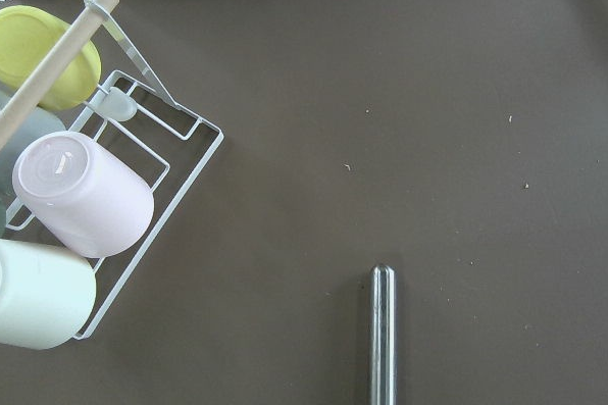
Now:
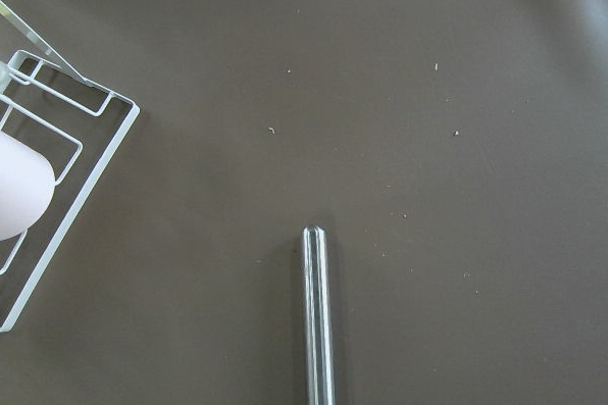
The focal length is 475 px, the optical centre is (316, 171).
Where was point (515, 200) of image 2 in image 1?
[580, 257]
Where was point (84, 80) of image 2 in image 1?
[174, 104]
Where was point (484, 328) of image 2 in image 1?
[542, 382]
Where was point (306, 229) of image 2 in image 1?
[377, 267]
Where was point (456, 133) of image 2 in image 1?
[526, 186]
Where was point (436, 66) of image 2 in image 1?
[510, 119]
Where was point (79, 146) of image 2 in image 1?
[166, 167]
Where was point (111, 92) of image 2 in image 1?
[199, 118]
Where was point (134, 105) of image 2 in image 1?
[220, 132]
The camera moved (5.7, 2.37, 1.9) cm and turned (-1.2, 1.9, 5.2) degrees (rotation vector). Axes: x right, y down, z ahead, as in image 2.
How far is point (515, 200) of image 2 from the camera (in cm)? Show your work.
Match in image 1: (580, 257)
Lens distortion: small
With the camera's turn undone = (580, 257) rotated by (1.2, -1.9, -5.2) degrees = (565, 222)
Shift in x = 565 - 515 = 50 px
Pixels from centre = 565 - 316 = 249 px
Depth = (focal length * move right - pixels from centre * move ahead) / shift = (475 * 5.7 - 249 * 1.9) / 50 = (2707.5 - 473.1) / 50 = 2234.4 / 50 = 44.7 cm
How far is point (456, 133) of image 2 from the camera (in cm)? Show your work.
Match in image 1: (526, 186)
Lens distortion: small
With the camera's turn undone = (526, 186) rotated by (1.2, -1.9, -5.2) degrees = (507, 158)
Shift in x = 507 - 456 = 51 px
Pixels from centre = 507 - 316 = 191 px
Depth = (focal length * move right - pixels from centre * move ahead) / shift = (475 * 5.7 - 191 * 1.9) / 51 = (2707.5 - 362.9) / 51 = 2344.6 / 51 = 46.0 cm
